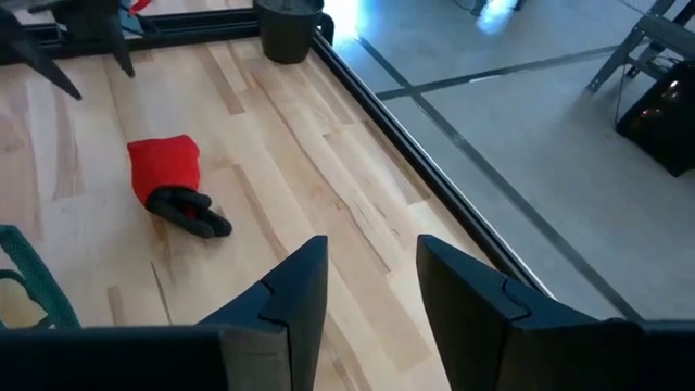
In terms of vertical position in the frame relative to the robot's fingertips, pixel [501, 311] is further down.
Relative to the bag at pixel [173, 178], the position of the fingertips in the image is lower.
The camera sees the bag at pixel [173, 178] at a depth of 37.6 centimeters.
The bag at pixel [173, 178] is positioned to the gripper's left.
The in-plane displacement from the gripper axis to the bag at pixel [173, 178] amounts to 19.5 centimeters to the left and 6.2 centimeters down.
